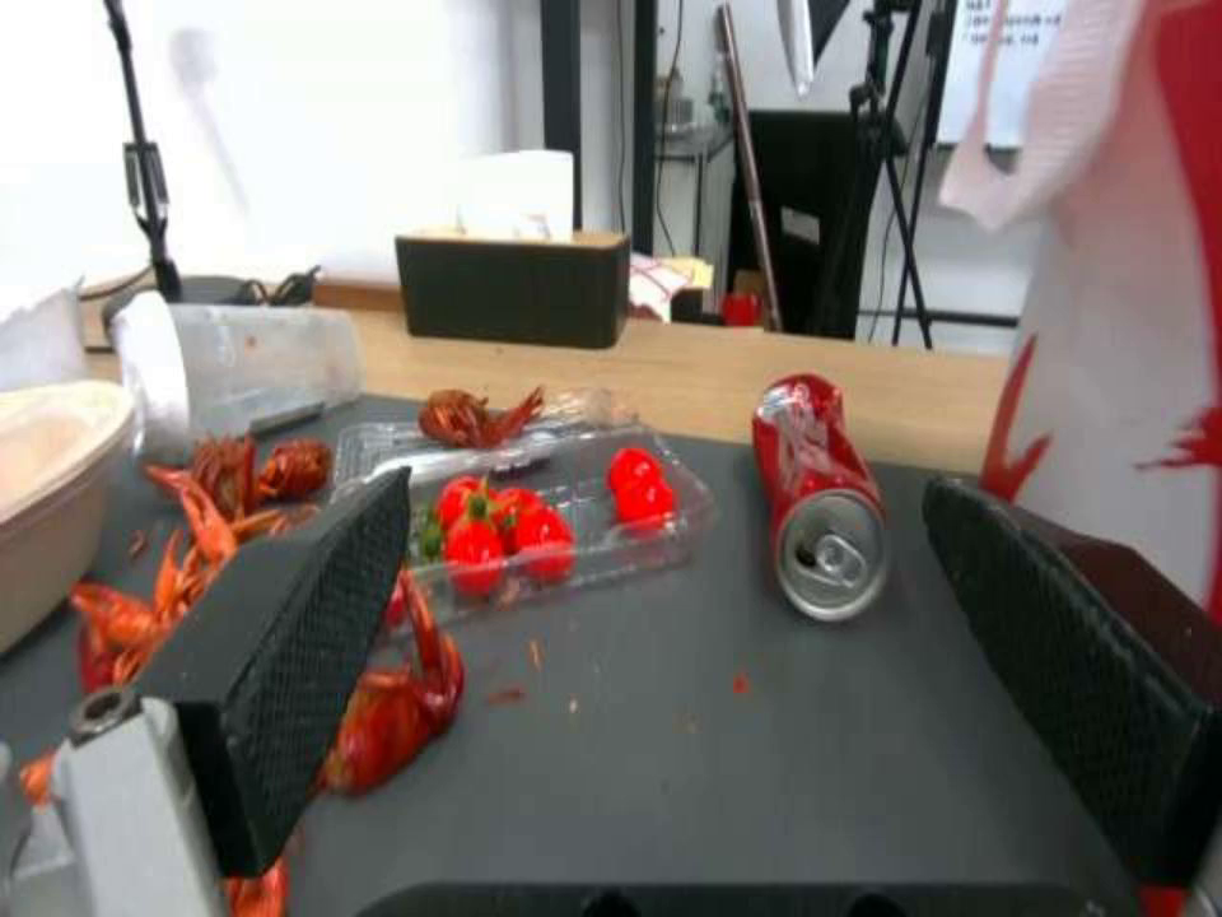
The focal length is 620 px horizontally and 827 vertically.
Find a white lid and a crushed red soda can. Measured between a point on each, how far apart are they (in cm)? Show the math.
White lid: pixel (57, 428), depth ~ 33.3 cm
Crushed red soda can: pixel (829, 530), depth ~ 30.0 cm
Offset in the image plane ~ 40.8 cm
Depth offset = 33.3 - 30.0 = 3.3 cm
Straight-line distance = sqrt(offset in the image plane**2 + depth offset**2) = sqrt(40.8**2 + 3.3**2) = 40.9 cm
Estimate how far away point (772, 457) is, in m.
0.375
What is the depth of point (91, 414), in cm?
33.5
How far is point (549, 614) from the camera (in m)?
0.316
